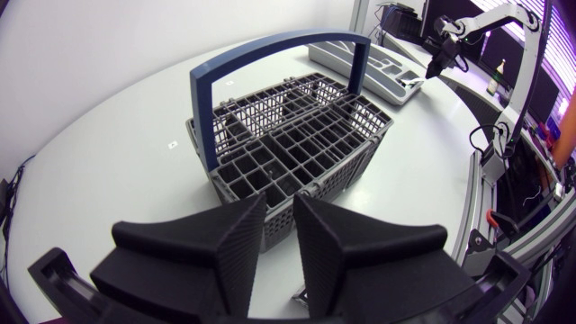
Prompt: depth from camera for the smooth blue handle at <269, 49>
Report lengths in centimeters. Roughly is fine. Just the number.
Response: 13

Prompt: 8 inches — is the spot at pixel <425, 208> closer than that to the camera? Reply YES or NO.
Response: NO

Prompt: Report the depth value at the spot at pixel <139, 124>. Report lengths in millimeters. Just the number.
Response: 385

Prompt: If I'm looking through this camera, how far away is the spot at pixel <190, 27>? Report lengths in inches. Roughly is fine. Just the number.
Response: 22

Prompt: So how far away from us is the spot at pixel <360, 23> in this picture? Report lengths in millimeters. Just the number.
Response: 849

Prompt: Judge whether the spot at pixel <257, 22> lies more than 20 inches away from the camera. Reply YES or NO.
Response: YES

